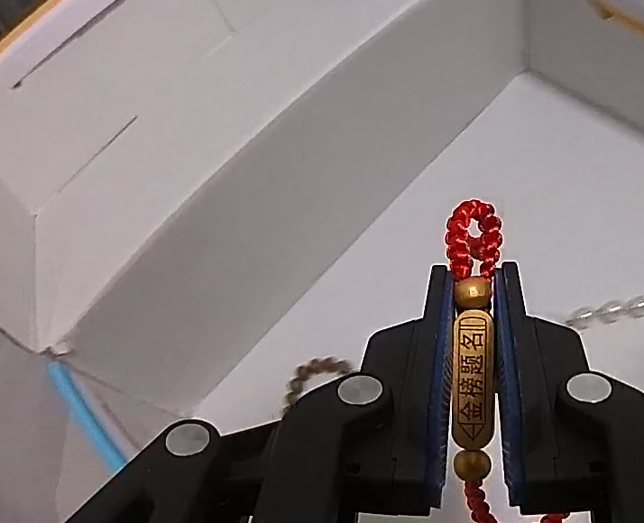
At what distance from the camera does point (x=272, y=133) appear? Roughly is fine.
About 24 cm
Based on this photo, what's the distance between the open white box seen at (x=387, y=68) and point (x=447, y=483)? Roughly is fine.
About 21 cm
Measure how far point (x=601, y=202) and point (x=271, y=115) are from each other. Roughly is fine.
About 20 cm
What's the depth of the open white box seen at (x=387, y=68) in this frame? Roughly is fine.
About 27 cm
